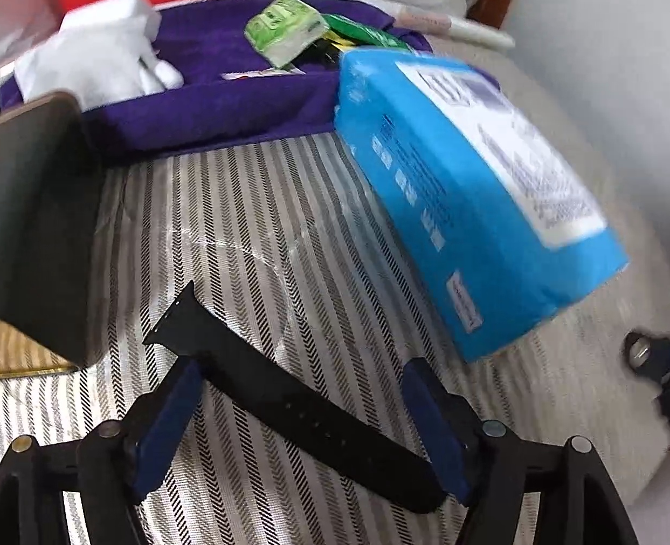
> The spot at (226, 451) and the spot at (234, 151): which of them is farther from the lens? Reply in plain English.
My answer is the spot at (234, 151).
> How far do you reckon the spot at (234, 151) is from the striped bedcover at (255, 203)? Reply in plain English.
Estimated: 0.042 meters.
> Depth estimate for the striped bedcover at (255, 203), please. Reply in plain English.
About 0.159 meters.
